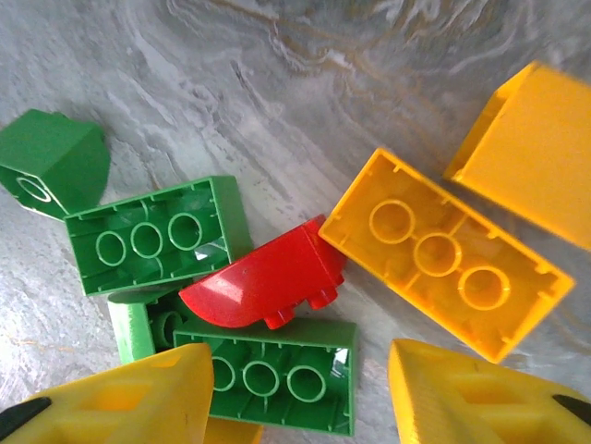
Suppose the picture is spun 180°: on which side of the red lego at x=296, y=268 does the hollow green lego at x=54, y=156 land, right or left?
right

If the red lego at x=296, y=268 is handed over to where the hollow green lego at x=54, y=156 sits, which way does it travel in the image, left or right?
left

With a gradient filter shading the upper part of the frame, which of the hollow green lego at x=54, y=156 or the red lego at x=296, y=268 receives heavier shading?
the hollow green lego

Viewed upside down, would the red lego at x=296, y=268 look lower in the photo than the hollow green lego at x=54, y=156?
no

